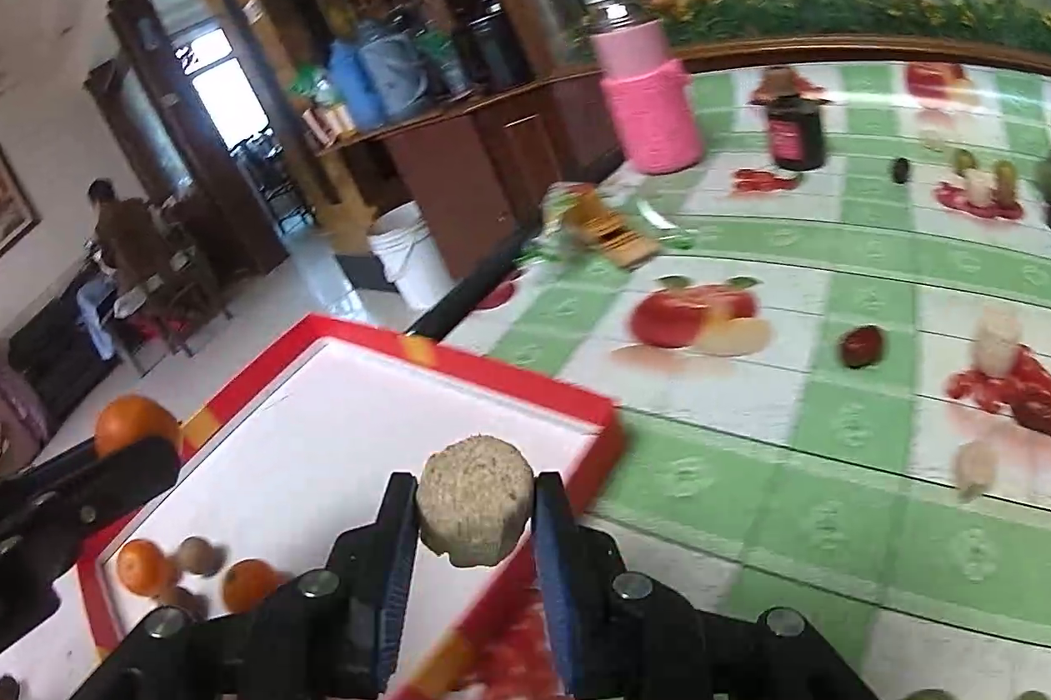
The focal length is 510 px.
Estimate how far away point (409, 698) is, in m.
0.147
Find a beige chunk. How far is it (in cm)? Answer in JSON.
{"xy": [474, 497], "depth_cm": 10.9}
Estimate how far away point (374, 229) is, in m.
2.037
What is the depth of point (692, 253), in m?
0.326
